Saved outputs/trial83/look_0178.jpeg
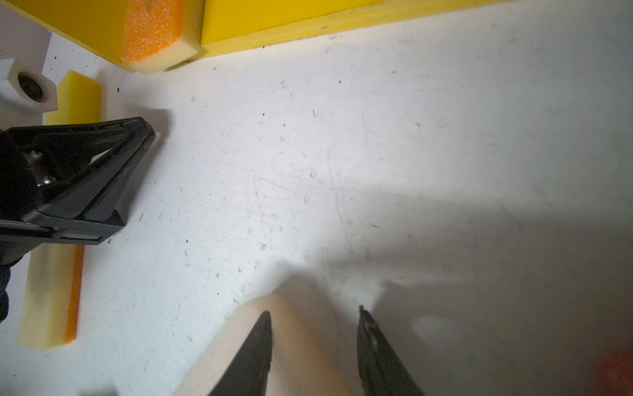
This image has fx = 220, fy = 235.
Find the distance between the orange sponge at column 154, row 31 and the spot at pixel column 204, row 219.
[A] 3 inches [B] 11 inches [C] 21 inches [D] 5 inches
[D]
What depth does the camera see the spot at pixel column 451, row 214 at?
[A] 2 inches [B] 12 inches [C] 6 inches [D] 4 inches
[D]
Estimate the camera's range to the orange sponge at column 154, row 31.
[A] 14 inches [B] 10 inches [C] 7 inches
[C]
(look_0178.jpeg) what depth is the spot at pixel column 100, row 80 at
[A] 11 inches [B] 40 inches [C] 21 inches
[A]
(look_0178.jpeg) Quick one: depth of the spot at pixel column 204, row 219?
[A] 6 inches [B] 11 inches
[A]
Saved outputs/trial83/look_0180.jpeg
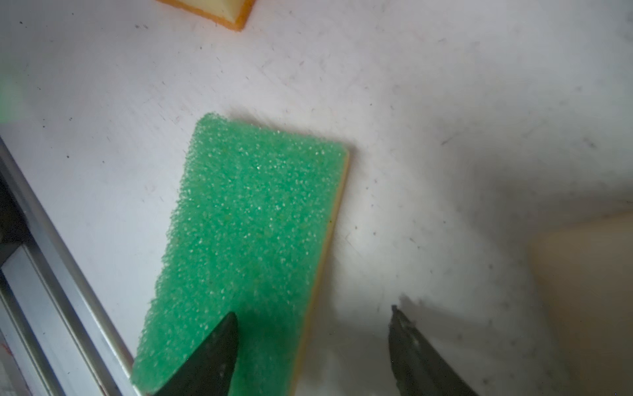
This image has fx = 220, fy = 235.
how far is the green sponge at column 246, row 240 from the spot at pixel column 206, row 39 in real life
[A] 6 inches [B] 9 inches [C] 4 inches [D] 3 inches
[C]
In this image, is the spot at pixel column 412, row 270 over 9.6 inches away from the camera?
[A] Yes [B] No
[B]
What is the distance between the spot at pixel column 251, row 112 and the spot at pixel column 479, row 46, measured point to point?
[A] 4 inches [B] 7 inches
[A]
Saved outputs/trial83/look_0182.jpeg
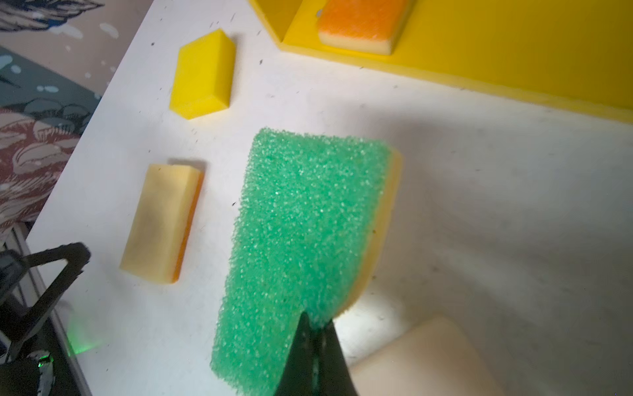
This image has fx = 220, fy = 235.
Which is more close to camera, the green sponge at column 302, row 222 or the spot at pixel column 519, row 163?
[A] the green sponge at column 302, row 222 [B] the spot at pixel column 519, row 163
[A]
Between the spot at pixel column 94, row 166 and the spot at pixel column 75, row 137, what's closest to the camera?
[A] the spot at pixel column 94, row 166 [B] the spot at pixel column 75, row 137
[A]
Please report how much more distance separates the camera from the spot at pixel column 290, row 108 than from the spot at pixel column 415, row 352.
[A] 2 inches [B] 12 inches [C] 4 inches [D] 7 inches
[C]
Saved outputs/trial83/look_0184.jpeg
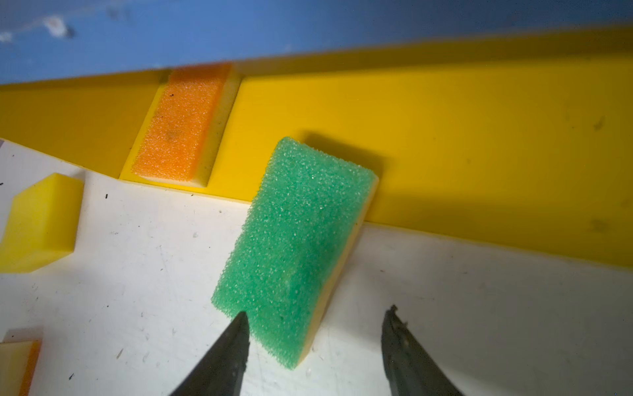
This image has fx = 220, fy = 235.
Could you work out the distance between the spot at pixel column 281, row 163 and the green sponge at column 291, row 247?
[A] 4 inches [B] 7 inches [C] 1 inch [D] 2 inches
[D]
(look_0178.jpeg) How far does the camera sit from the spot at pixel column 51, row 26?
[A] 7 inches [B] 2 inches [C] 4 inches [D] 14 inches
[A]
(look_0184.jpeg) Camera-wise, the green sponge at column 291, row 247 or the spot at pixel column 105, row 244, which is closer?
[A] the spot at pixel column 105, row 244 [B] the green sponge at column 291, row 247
[B]
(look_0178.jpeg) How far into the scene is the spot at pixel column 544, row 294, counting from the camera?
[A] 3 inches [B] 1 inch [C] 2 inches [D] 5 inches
[A]
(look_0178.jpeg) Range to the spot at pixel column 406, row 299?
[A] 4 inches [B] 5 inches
[A]
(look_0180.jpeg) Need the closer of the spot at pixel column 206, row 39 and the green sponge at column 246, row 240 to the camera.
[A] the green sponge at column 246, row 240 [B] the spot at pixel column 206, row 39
[A]
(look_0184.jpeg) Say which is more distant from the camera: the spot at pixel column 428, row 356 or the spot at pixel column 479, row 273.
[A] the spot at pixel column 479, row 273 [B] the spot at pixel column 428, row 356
[A]
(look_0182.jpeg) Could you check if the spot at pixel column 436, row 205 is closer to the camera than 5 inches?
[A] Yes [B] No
[B]
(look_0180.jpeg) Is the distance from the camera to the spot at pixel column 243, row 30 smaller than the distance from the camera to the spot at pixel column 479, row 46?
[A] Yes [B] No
[B]
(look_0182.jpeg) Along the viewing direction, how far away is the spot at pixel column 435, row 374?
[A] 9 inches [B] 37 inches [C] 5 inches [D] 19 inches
[C]
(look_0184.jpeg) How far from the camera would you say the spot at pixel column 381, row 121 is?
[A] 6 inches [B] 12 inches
[A]
